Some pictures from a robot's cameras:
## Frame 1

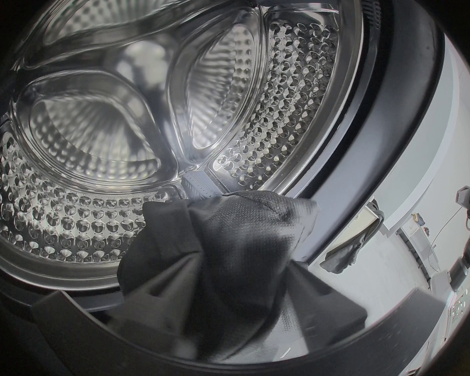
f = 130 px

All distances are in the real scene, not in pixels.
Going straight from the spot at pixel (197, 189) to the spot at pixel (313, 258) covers 227 mm.
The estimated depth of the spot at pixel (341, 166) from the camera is 107 mm.
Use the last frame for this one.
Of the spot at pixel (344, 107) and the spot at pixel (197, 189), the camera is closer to the spot at pixel (344, 107).
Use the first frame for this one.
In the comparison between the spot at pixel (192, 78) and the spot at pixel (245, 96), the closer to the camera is the spot at pixel (192, 78).
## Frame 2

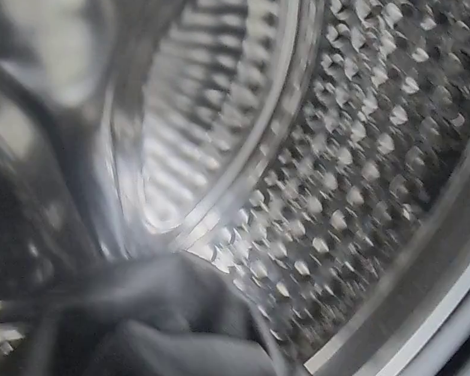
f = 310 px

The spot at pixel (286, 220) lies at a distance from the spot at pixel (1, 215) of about 250 mm.
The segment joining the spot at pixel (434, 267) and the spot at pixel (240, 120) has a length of 251 mm.
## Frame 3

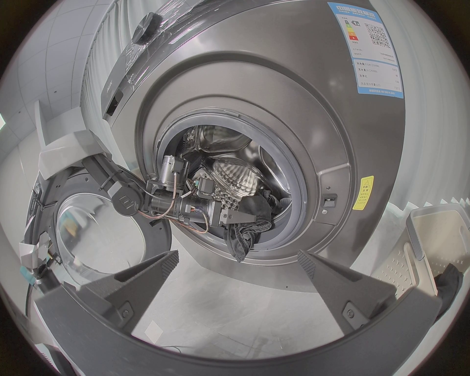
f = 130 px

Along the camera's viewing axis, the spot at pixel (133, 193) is 183 mm out.
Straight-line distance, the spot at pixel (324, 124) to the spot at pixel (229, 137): 391 mm.
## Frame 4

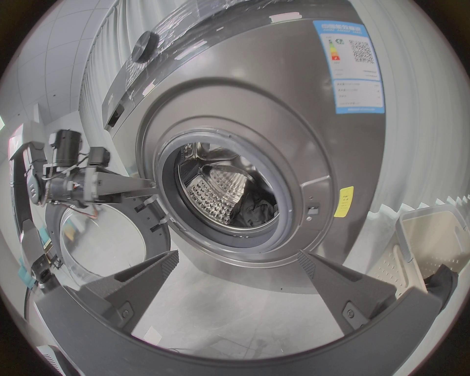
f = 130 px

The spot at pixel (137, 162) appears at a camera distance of 277 mm.
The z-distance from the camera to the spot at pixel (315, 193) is 168 mm.
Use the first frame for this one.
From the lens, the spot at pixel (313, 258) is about 107 mm away.
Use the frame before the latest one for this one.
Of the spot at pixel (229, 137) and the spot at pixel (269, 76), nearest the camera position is the spot at pixel (269, 76).
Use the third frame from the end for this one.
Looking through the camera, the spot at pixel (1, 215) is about 177 mm away.
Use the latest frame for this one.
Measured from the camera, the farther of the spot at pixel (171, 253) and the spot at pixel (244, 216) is the spot at pixel (244, 216).
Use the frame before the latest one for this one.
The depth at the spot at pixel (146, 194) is 205 mm.
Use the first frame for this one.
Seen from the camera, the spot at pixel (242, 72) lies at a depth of 258 mm.
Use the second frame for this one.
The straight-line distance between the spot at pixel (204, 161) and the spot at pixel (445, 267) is 261 mm.
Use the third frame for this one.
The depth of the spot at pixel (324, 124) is 110 mm.
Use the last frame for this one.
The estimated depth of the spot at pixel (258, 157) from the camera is 169 mm.
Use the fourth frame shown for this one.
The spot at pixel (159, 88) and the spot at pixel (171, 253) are 227 mm apart.
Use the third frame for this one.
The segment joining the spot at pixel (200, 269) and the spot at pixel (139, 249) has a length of 366 mm.
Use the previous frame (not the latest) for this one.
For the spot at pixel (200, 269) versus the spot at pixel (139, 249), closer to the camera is the spot at pixel (139, 249).
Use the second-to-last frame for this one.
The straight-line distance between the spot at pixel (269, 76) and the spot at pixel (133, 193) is 260 mm.
